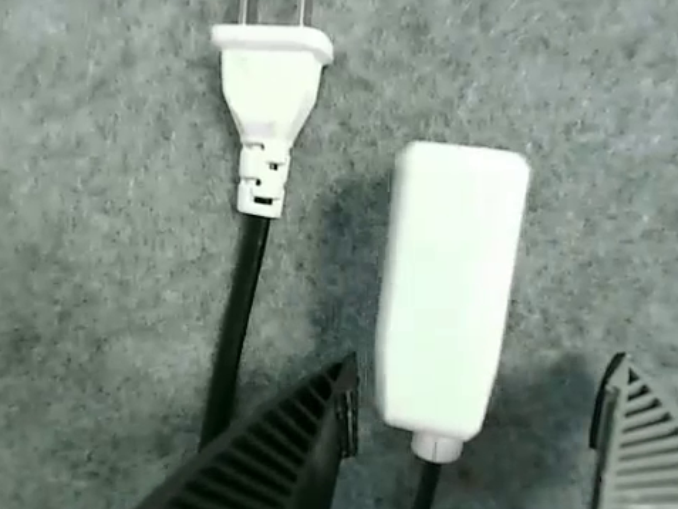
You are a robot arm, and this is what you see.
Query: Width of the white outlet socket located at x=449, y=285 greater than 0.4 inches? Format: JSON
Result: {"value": true}
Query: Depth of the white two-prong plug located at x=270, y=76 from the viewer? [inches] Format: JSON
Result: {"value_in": 5.3}
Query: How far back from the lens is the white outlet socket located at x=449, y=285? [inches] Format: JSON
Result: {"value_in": 4.3}
